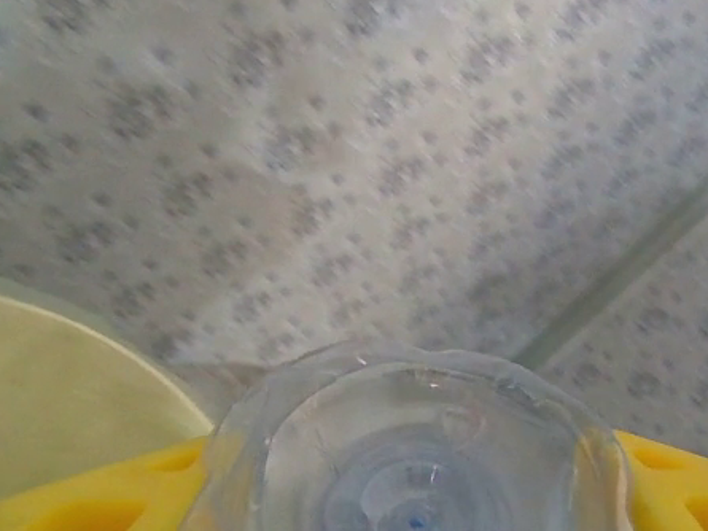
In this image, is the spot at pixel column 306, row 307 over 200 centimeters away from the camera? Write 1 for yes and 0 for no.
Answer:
0
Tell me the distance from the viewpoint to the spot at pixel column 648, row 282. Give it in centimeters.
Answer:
Around 81.6 centimeters.
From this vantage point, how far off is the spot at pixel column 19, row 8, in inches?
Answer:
Around 13.9 inches.
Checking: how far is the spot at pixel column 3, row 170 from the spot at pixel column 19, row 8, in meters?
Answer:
Around 0.120 meters.
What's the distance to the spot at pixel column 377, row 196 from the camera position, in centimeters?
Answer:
Around 57.3 centimeters.
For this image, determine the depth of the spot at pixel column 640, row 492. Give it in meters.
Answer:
Around 0.069 meters.
